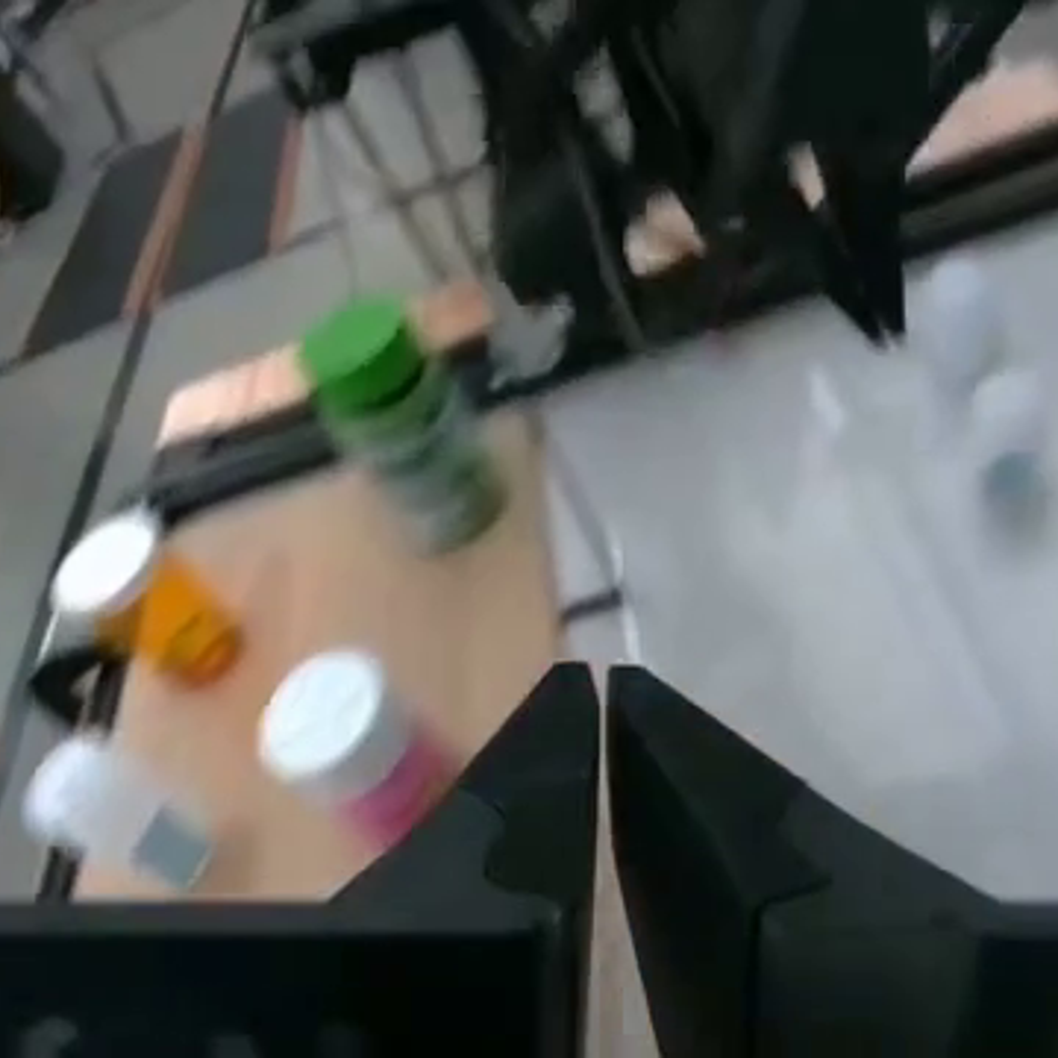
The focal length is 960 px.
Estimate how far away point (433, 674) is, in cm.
35.1
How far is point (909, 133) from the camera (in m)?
0.263
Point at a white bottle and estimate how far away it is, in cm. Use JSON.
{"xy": [104, 809], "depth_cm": 30.1}
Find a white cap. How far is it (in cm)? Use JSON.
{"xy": [333, 730], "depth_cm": 24.9}
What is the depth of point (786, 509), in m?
0.524
